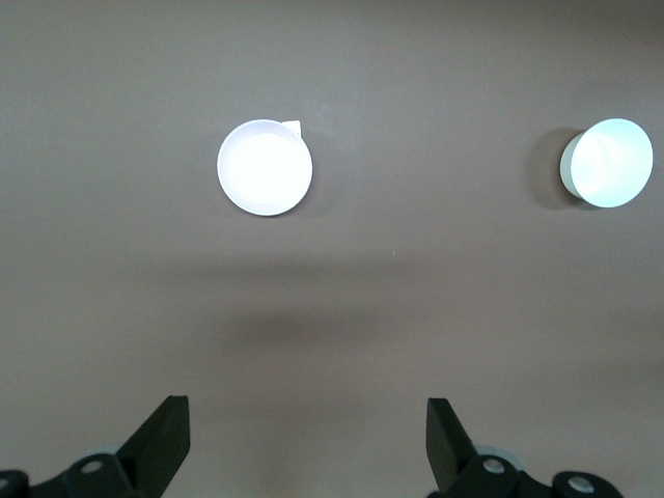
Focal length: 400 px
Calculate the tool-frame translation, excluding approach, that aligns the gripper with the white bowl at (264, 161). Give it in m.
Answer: Left 0.087 m / up 0.153 m
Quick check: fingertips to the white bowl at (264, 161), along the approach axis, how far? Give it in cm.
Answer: 39.7 cm
